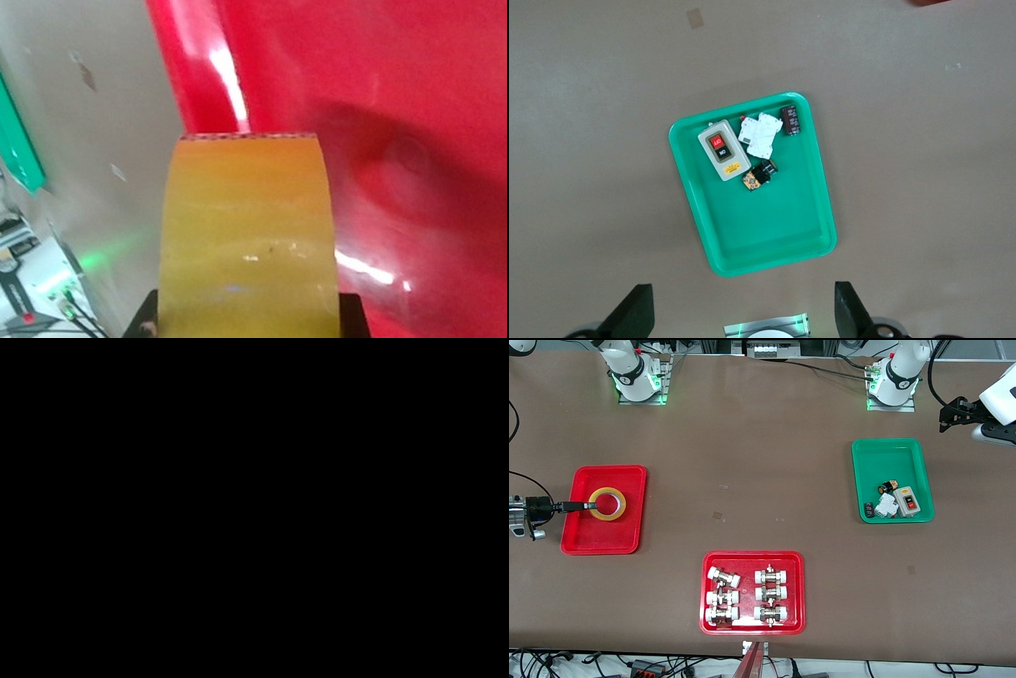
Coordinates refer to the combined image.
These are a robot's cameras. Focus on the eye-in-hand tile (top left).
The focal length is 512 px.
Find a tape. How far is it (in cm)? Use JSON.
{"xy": [250, 278], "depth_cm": 13.9}
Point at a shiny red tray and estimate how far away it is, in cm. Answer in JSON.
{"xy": [460, 54], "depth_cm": 16.3}
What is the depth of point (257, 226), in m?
0.144
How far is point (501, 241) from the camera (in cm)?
18.0
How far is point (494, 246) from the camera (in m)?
0.183
